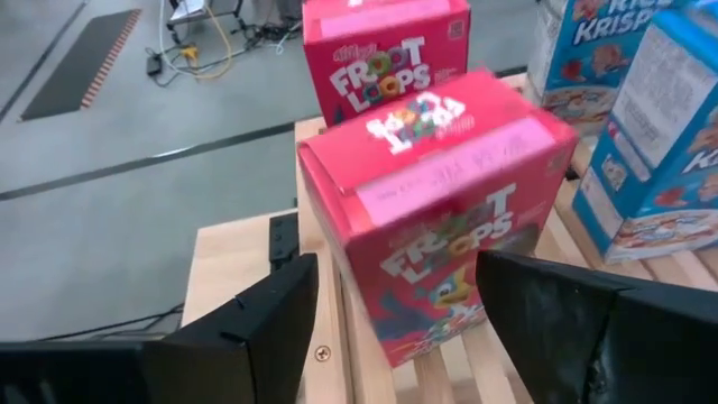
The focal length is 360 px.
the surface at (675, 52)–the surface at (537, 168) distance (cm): 7
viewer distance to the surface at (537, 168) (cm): 10
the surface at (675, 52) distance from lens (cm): 12
